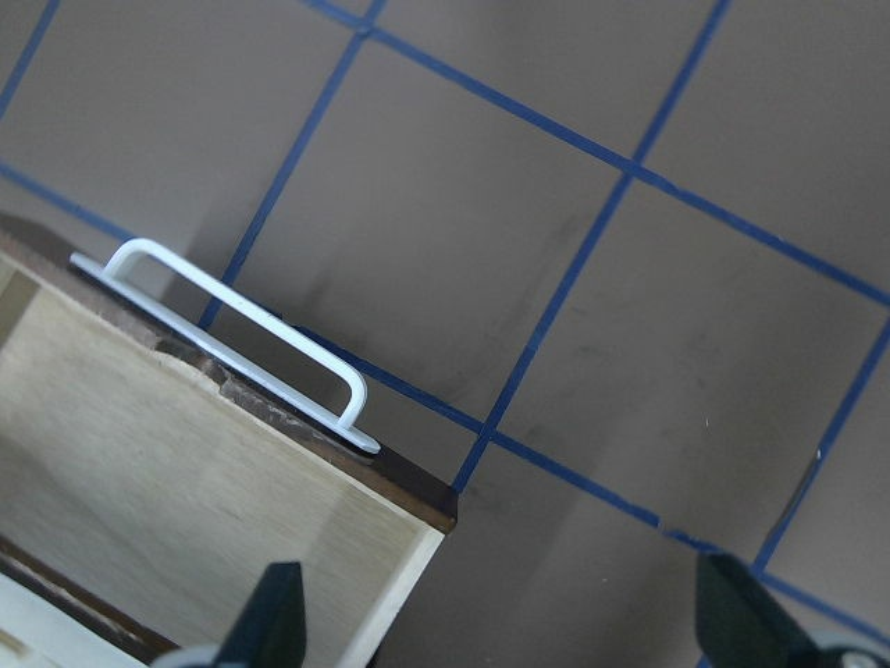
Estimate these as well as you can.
<question>How far apart sideways are the gripper tips and the handle near (125, 258), and in what direction?</question>
<answer>198 millimeters to the left</answer>
<question>If we only count the gripper's forward direction, how far is the handle near (125, 258) from the fingertips?</question>
<answer>219 millimeters</answer>
